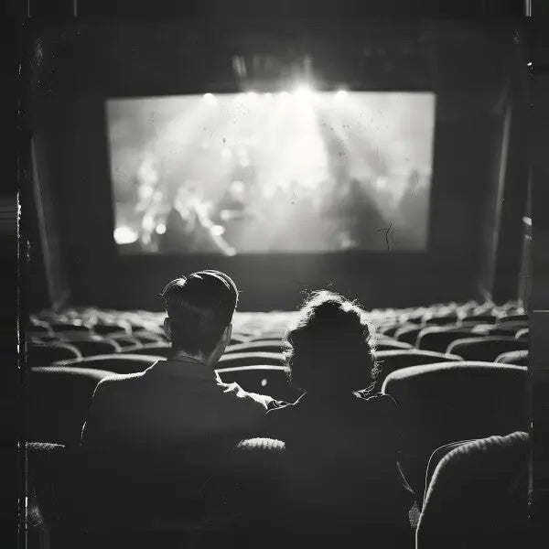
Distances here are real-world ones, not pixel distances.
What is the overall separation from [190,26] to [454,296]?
13.3 feet

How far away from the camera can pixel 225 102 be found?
1.67 m

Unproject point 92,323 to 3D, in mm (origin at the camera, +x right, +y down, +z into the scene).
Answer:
(-983, 265, 3131)

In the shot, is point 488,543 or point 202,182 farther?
point 202,182

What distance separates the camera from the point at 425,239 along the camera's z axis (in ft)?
9.18

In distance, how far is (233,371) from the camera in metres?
1.55

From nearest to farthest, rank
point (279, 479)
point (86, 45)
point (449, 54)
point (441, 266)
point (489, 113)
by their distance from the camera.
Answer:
point (279, 479), point (86, 45), point (449, 54), point (489, 113), point (441, 266)

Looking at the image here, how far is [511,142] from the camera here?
259 cm

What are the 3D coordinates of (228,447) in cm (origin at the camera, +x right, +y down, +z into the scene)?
(-10, 39, 131)

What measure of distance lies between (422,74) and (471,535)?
2.60m

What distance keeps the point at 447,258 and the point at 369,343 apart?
14.9ft

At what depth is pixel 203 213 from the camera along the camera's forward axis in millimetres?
4805

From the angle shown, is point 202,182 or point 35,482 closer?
point 35,482

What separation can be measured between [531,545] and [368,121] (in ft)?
4.40

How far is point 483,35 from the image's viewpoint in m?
1.55

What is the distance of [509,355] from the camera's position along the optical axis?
1518mm

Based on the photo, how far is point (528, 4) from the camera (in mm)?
1429

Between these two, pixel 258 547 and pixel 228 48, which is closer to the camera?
pixel 258 547

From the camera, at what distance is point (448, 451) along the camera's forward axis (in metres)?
1.31

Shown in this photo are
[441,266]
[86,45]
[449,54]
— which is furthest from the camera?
[441,266]

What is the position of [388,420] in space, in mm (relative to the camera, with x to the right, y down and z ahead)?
(262, 336, 1331)

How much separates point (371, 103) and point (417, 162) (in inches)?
64.7

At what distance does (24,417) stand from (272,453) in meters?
0.60
